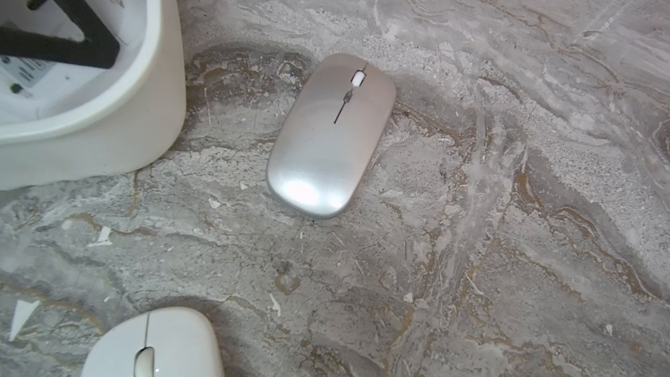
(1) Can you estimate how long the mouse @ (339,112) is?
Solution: 10.8 cm
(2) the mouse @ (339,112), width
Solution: 5.6 cm
